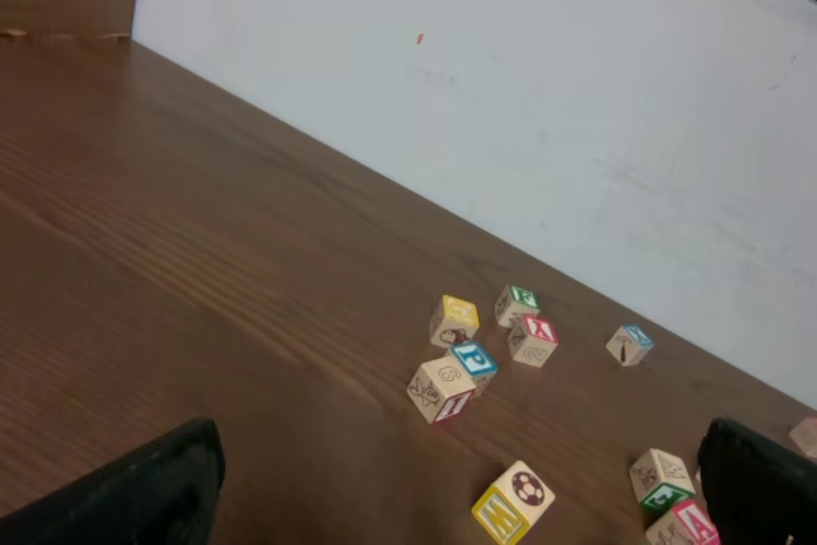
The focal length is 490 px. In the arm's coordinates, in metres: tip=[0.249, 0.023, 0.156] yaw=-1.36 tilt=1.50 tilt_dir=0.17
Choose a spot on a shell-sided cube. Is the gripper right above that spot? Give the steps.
Shell-sided cube: pixel (533, 338)
Spot straight below the gripper: below the picture
Offset right in the picture ≈ 0.139 m
Offset up in the picture ≈ 0.264 m
Picture right, in the arm's axes = (cos(yaw), sin(yaw)) = (cos(-1.36), sin(-1.36)) = (0.209, -0.978)
Picture up, in the arm's axes = (-sin(yaw), cos(yaw)) = (0.978, 0.209)
Move = offset right * picture right + offset up * picture up = 0.139 * (0.209, -0.978) + 0.264 * (0.978, 0.209) = (0.287, -0.081) m
New position = tip + move = (0.249, 0.023) + (0.287, -0.081) = (0.536, -0.058) m
Length of the move = sqrt(0.287^2 + (-0.081)^2) = 0.298 m
Lined up (within 0.02 m)? 0.298 >= 0.02, so no
